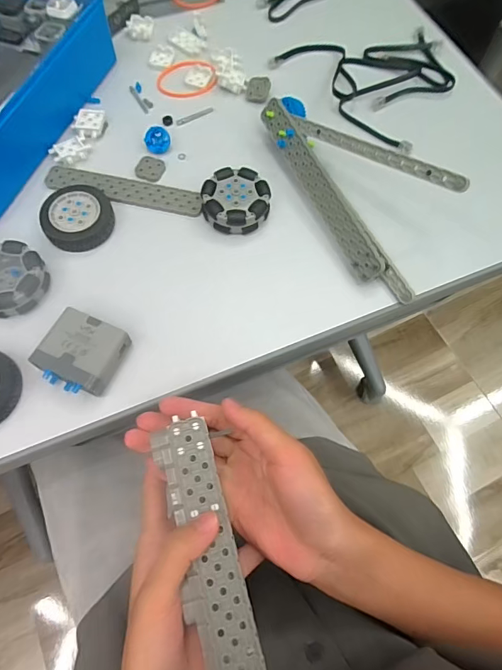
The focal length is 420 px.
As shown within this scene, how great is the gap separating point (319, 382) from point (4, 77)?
775 mm

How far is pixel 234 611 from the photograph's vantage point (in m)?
0.24

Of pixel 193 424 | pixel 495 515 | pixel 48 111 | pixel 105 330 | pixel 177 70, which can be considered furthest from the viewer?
pixel 495 515

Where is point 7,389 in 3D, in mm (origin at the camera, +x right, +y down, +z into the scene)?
(-179, 40, 314)

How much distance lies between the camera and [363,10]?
1.671 ft

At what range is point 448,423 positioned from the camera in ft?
3.08

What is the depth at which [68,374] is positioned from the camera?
310mm

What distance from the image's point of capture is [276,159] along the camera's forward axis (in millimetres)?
424

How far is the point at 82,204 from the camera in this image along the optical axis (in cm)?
37.5

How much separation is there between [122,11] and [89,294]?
35.5cm

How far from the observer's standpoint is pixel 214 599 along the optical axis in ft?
0.80

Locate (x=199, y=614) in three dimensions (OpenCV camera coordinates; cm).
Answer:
(-2.9, 15.8, 24.2)

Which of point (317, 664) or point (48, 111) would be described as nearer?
point (317, 664)

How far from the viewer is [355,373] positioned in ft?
3.44

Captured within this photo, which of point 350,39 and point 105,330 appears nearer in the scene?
point 105,330

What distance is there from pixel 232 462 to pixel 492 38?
0.93m

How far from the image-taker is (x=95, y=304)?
35.5 cm

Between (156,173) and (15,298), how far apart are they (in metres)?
0.17

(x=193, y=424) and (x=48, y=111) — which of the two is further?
(x=48, y=111)

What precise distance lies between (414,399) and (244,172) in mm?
752

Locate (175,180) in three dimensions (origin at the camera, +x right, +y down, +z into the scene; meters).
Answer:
(-0.073, -0.149, 0.409)

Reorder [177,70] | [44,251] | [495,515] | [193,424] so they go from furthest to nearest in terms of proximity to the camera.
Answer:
[495,515] → [177,70] → [44,251] → [193,424]

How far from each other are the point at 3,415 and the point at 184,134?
31.1 cm
